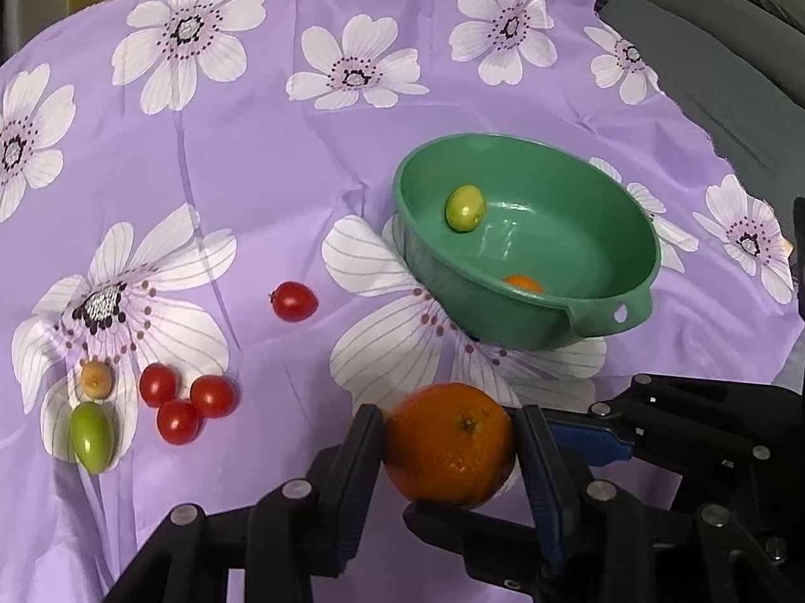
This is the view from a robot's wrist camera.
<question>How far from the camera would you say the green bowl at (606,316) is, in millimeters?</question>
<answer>213</answer>
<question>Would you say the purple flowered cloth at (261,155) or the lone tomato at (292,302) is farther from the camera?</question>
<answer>purple flowered cloth</answer>
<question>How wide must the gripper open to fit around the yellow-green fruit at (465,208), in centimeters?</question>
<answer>3.6</answer>
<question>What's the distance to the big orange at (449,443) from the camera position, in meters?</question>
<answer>0.105</answer>
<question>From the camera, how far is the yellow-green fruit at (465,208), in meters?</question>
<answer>0.333</answer>
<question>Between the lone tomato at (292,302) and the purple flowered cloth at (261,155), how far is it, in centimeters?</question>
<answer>23.3</answer>
